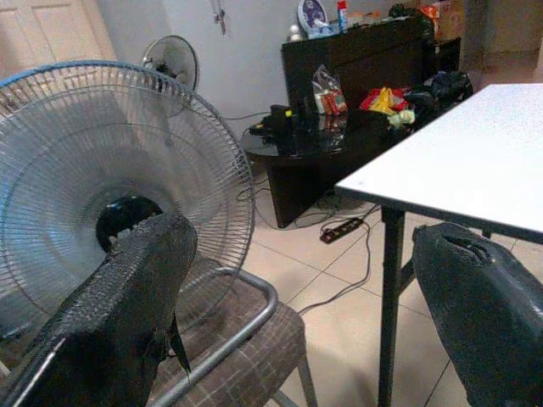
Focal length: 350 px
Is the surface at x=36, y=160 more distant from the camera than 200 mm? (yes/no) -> yes
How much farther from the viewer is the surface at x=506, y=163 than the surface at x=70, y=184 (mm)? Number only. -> 76
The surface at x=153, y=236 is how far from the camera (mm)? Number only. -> 79
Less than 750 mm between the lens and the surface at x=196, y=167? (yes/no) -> yes
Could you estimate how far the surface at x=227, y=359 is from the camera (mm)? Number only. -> 631
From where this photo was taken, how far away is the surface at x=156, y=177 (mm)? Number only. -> 505
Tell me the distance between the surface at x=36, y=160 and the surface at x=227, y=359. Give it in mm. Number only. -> 446
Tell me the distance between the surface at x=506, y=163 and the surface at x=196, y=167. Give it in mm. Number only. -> 471
